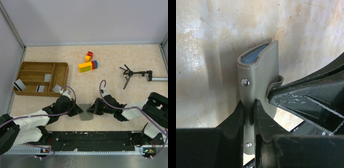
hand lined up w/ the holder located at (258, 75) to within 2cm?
No.
